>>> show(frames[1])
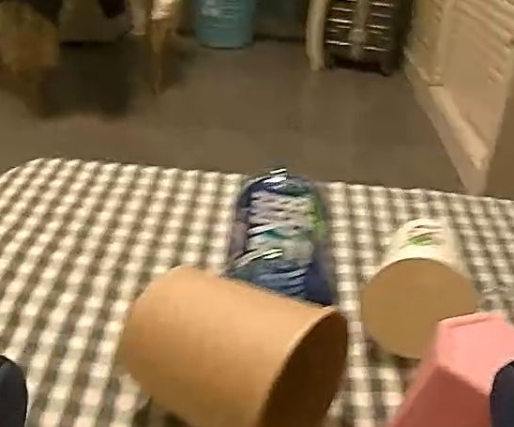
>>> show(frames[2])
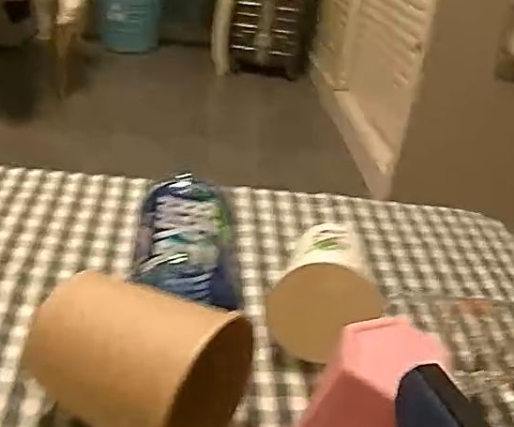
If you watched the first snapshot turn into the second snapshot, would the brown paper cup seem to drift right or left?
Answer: Left
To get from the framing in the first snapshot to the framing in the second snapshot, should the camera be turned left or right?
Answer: Right
